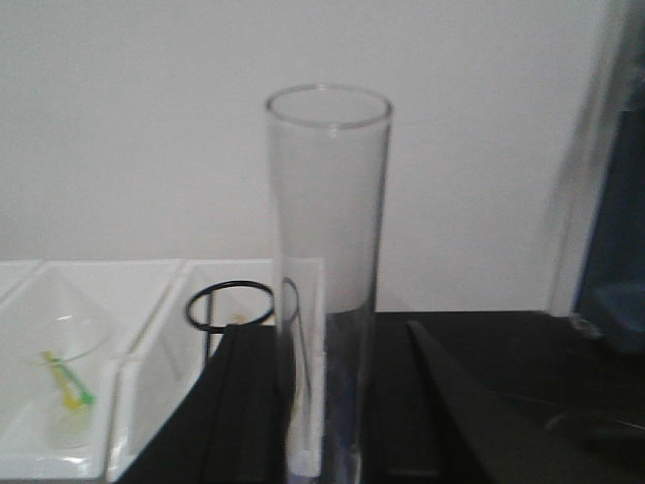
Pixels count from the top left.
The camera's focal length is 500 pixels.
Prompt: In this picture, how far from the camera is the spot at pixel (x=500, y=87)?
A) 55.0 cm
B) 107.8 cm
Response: A)

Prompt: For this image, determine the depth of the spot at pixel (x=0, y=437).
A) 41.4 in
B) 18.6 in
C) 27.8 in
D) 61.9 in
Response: B)

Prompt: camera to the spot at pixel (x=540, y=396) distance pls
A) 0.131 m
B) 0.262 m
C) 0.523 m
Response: C)

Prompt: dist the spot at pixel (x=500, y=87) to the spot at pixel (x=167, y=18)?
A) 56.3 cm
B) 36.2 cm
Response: B)

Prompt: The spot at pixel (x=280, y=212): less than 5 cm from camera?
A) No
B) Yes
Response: A)

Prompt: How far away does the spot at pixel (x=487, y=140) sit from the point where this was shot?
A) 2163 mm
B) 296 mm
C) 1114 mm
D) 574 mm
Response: D)

